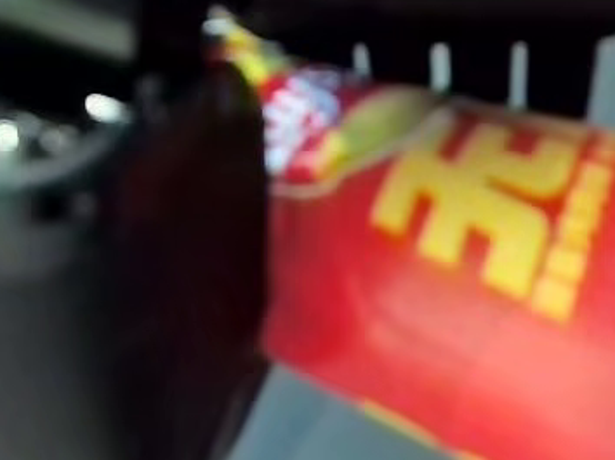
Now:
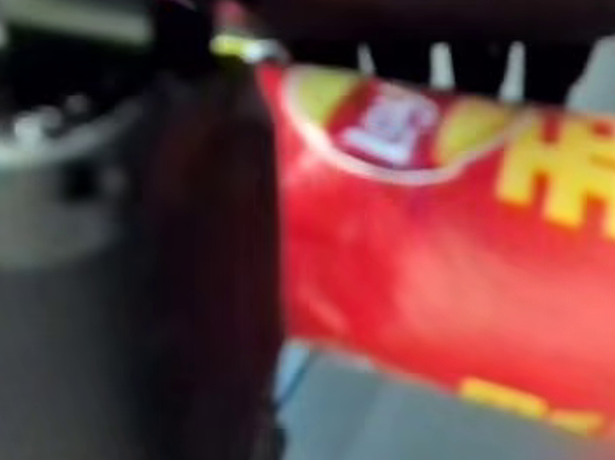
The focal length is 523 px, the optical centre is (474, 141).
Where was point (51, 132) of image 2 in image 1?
moved
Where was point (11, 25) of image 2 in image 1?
moved
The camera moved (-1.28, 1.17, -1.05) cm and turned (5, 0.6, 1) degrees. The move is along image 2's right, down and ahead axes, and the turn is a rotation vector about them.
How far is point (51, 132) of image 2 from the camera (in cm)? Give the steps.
Same point in image 1: it moved, so can't triangulate
Estimated depth ≈ 5.1 cm
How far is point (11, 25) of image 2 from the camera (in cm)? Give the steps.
Same point in image 1: it moved, so can't triangulate
Estimated depth ≈ 5.3 cm
